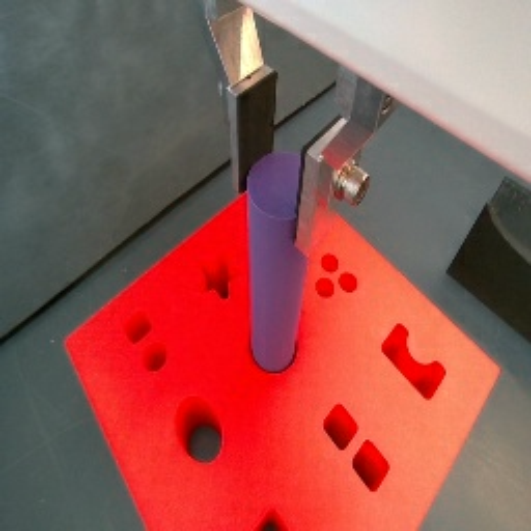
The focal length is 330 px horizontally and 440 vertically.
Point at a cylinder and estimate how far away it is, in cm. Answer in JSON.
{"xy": [276, 266], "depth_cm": 15.7}
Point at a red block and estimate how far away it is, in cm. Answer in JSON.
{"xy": [380, 395], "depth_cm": 22.4}
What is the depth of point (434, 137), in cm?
43.2
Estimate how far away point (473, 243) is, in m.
0.297
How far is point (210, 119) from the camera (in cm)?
38.0
